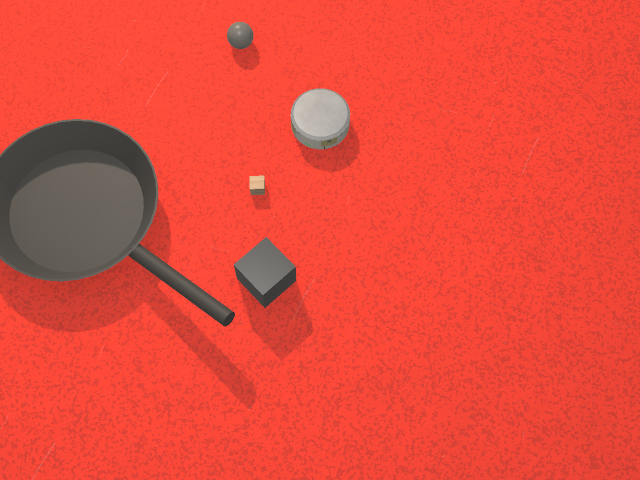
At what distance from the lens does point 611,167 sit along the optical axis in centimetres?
123.5

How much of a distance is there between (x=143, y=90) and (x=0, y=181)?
244 mm

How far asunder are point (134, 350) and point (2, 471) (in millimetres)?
217

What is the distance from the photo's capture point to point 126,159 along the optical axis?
1216mm

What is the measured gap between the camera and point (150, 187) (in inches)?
46.58

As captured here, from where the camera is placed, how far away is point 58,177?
1.214 metres

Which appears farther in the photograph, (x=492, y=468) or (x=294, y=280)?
(x=294, y=280)

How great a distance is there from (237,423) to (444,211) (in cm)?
40.7

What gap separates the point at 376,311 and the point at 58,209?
463 mm

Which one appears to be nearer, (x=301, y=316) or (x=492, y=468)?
(x=492, y=468)

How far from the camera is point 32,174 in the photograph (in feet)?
3.988

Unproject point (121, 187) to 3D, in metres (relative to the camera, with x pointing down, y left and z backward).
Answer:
(-0.074, 0.280, -1.210)

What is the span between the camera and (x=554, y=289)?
3.826ft

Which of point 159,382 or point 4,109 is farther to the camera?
point 4,109

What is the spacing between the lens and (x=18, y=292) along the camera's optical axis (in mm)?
1156

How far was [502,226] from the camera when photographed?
119.9cm

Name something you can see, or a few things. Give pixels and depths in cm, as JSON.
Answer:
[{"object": "can", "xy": [320, 118], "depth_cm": 121.9}, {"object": "ball", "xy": [240, 35], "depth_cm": 126.7}]

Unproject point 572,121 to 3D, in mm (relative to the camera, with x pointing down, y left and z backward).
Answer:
(-174, -371, -1262)
